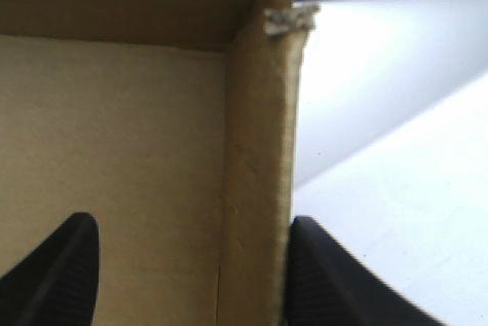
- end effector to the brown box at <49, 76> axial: 3.7 in
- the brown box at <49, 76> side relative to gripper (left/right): left
